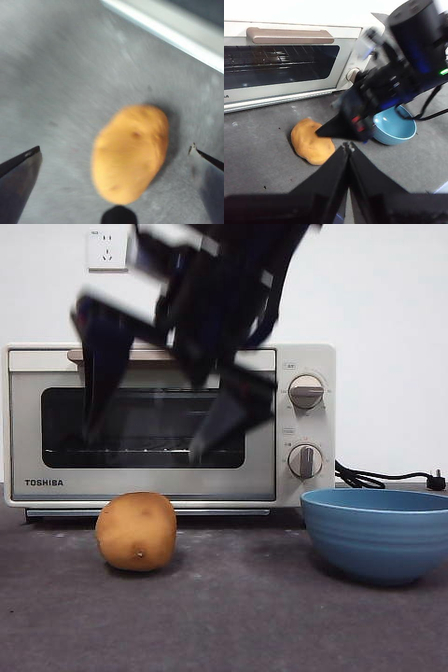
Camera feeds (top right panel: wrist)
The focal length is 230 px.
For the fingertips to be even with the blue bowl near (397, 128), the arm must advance 38.2cm.
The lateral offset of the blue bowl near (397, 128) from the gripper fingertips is 11.6cm right.
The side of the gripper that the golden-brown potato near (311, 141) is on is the left.
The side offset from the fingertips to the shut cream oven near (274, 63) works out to 12.9cm left.
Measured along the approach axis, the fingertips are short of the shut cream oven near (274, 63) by 29.3cm.
